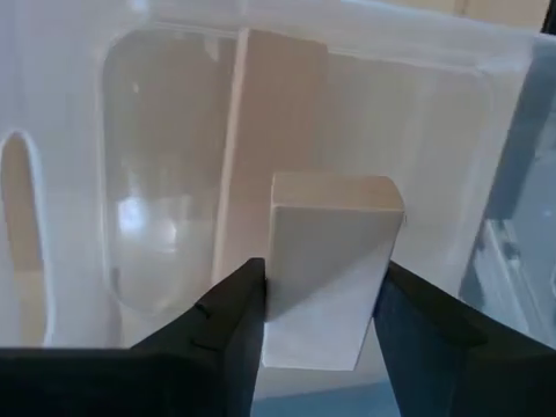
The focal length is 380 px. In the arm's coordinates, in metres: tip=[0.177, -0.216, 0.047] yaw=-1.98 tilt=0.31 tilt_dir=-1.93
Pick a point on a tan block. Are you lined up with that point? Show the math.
Tan block: at (328, 266)
Spot straight below the gripper: (321, 277)
Offset right in the image: about -0.005 m
Offset up in the image: about 0.011 m
Image right, in the arm's axes = (cos(yaw), sin(yaw)) = (cos(-1.98), sin(-1.98)) = (-0.398, -0.917)
Image up, in the arm's axes = (-sin(yaw), cos(yaw)) = (0.917, -0.398)
Move = offset right * image right + offset up * image up = -0.005 * (-0.398, -0.917) + 0.011 * (0.917, -0.398) = (0.012, 0.000) m
New position = tip + move = (0.177, -0.216) + (0.012, 0.000) = (0.189, -0.216) m
Distance to move = sqrt(0.012^2 + 0.000^2) = 0.012 m
Lined up (within 0.02 m)? 0.012 < 0.02, so yes
